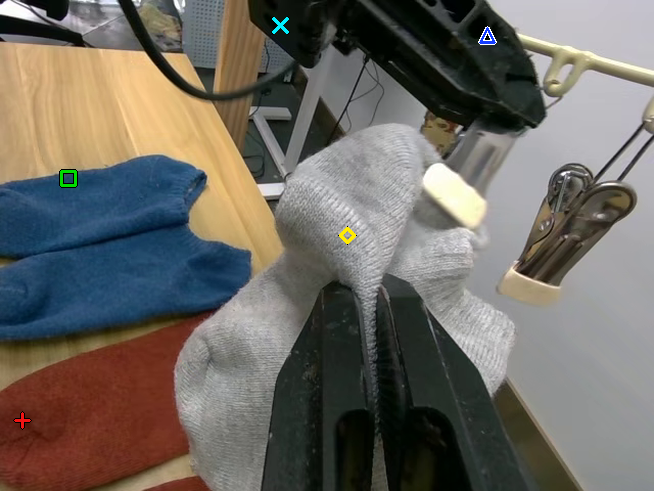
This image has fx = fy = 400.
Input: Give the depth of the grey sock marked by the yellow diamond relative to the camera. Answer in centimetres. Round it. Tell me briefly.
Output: The camera is 9cm from the grey sock marked by the yellow diamond.
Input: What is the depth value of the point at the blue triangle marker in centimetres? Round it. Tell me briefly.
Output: 12cm.
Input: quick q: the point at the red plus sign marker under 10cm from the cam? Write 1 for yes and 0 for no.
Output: 0
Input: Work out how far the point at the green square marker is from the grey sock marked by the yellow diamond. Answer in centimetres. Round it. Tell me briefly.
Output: About 32cm apart.
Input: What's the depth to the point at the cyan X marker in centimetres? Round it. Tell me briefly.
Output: About 14cm.
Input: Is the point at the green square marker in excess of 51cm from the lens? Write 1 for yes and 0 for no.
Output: 0
